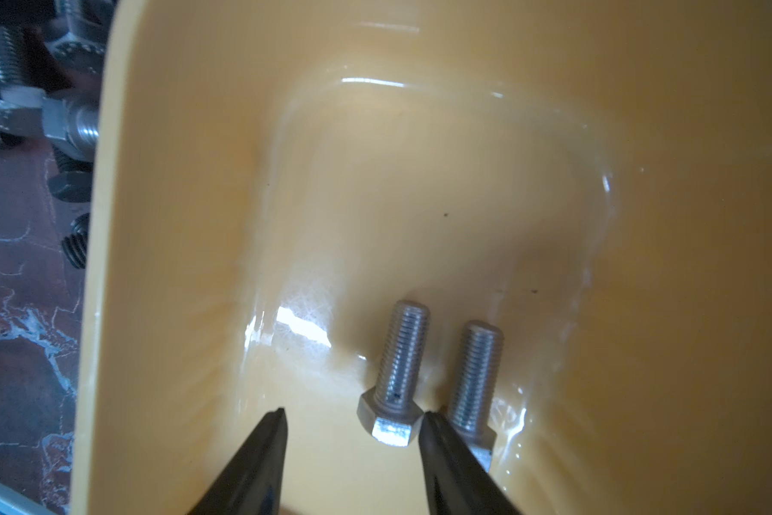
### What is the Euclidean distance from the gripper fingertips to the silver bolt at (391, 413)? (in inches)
1.0

